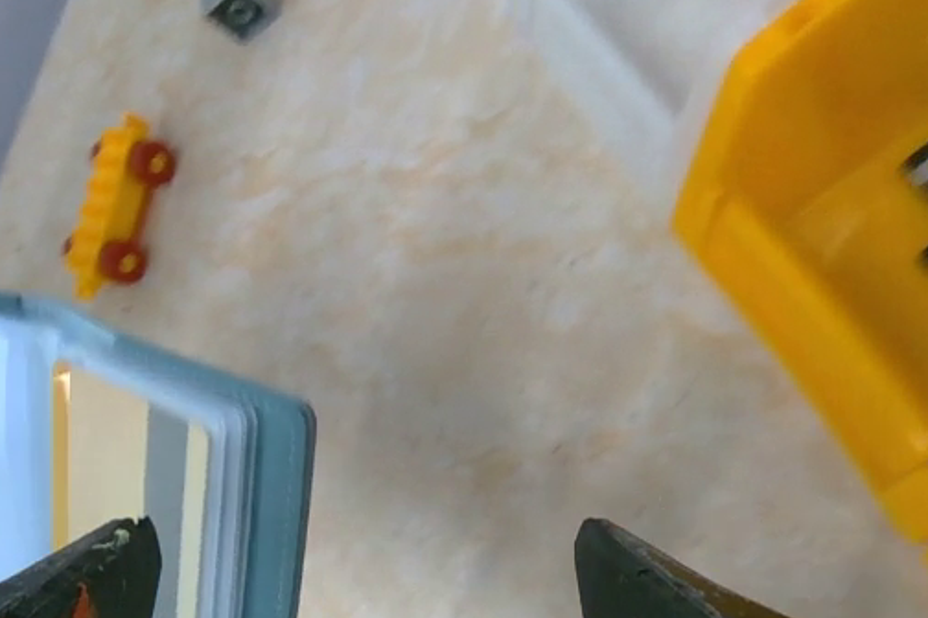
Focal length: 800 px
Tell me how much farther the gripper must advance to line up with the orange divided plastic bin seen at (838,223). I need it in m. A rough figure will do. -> 0.13 meters.
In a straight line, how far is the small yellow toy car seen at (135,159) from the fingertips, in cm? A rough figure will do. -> 41 centimeters.
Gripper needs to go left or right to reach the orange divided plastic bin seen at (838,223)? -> Right.
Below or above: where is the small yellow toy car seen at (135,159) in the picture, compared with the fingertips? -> Above.
